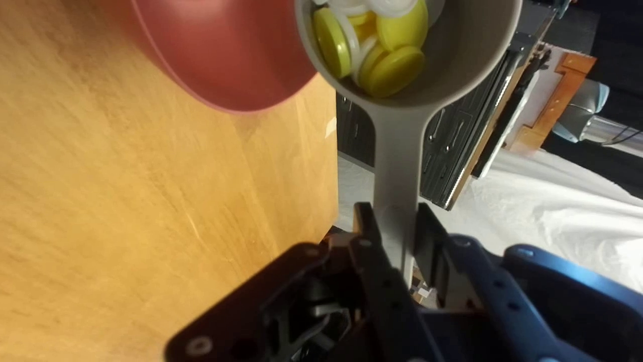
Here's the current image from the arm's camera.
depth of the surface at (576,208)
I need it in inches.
Maybe 79.5 in.
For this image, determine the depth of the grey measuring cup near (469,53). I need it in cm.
It's roughly 15.5 cm from the lens.
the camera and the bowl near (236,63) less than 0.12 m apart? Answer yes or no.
no
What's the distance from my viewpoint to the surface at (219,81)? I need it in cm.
About 19.7 cm from the camera.
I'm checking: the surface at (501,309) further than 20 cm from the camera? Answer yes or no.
no
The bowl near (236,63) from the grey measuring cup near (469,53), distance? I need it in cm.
Around 13.1 cm.
